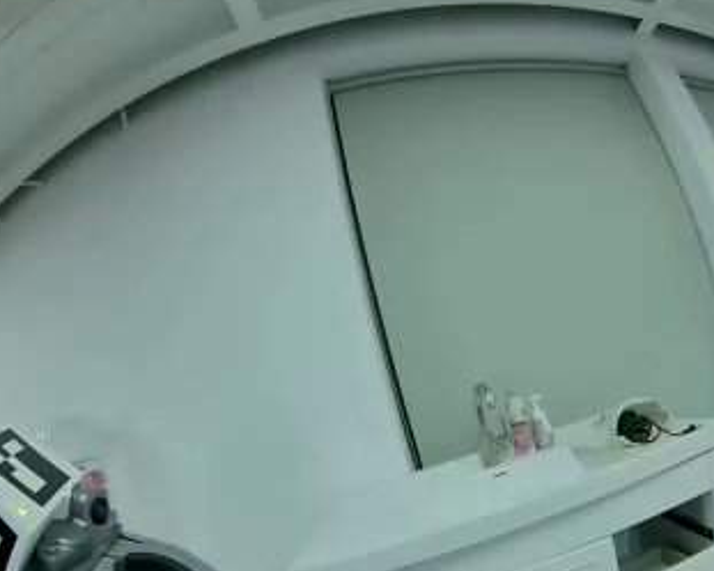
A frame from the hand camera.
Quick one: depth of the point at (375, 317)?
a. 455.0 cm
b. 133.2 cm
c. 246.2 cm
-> b
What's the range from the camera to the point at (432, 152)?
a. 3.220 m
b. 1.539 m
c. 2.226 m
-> b
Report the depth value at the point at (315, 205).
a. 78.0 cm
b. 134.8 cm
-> b
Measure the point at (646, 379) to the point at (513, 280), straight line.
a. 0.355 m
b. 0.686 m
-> b
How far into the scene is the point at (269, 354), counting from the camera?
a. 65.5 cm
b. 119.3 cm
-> b
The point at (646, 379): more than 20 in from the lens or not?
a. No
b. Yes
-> b
